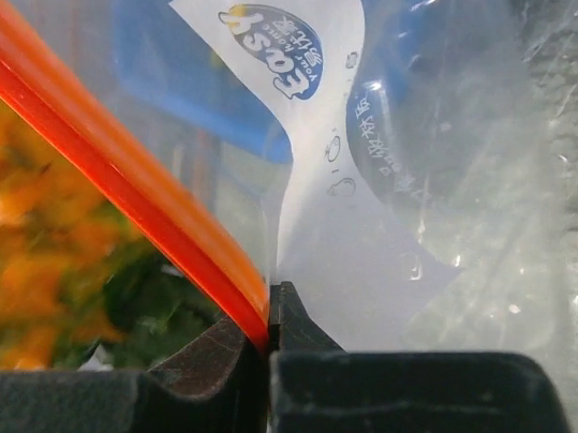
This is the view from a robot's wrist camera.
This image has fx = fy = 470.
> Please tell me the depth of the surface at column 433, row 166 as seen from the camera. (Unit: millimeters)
The camera is 362 millimetres from the surface at column 433, row 166.
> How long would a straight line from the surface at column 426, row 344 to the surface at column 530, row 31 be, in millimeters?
The distance is about 248 millimetres.
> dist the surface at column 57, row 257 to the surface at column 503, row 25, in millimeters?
It's about 309 millimetres.
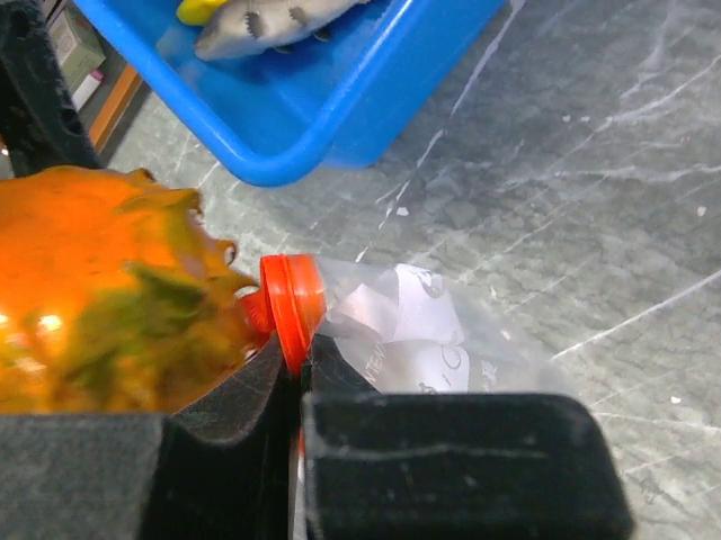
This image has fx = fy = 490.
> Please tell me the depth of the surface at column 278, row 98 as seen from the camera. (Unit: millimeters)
The camera is 405 millimetres from the surface at column 278, row 98.
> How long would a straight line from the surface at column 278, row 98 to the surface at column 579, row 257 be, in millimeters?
The distance is about 262 millimetres.
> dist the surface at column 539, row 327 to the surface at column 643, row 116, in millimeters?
It's about 142 millimetres.
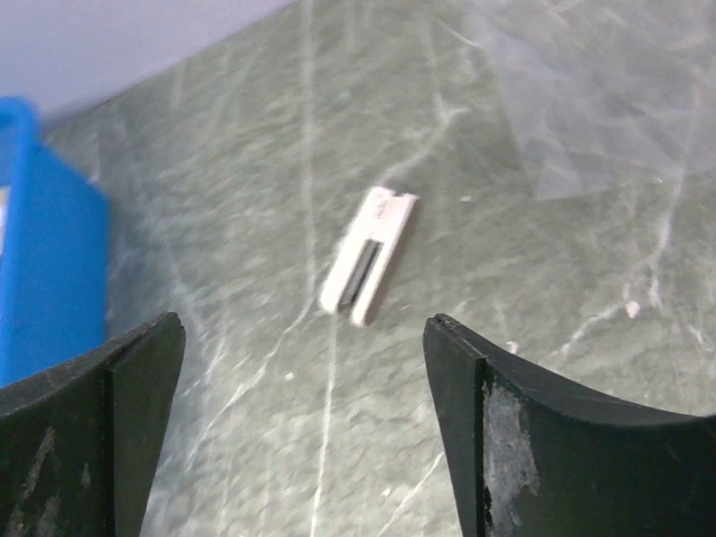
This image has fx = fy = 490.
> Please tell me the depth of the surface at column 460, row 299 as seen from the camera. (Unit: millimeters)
The camera is 357 millimetres from the surface at column 460, row 299.
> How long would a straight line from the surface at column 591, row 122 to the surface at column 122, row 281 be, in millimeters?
The distance is about 420 millimetres.
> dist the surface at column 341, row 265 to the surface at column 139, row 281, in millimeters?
It's about 209 millimetres.
